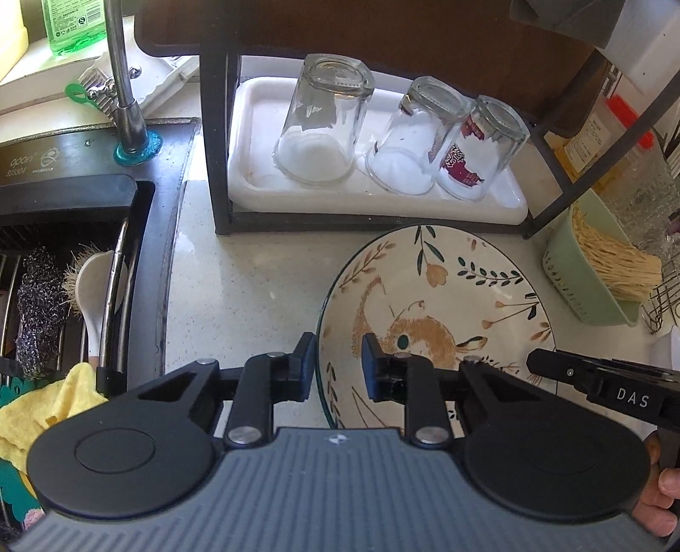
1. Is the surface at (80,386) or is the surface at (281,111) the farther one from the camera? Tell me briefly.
Probably the surface at (281,111).
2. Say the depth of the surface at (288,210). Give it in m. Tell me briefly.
The camera is 0.209 meters from the surface at (288,210).
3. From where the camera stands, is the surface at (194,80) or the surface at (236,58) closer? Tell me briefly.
I'd say the surface at (236,58).
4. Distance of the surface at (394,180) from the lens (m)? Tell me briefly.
Somewhere near 0.244 meters.
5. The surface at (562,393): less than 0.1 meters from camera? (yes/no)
No.
